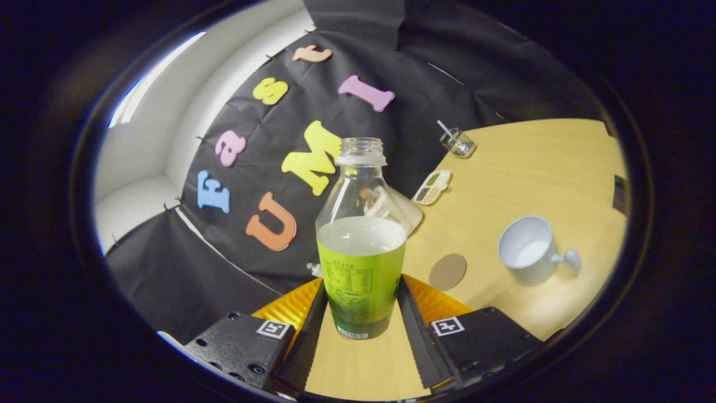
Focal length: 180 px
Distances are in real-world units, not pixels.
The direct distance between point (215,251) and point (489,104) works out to 191.4cm.
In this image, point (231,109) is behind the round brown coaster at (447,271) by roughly 34.4cm.
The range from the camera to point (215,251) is 78.2cm.
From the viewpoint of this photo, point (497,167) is 39.4cm away.
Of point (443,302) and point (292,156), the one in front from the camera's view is point (443,302).
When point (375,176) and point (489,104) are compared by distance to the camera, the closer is point (375,176).
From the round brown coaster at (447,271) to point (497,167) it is 35.4cm.
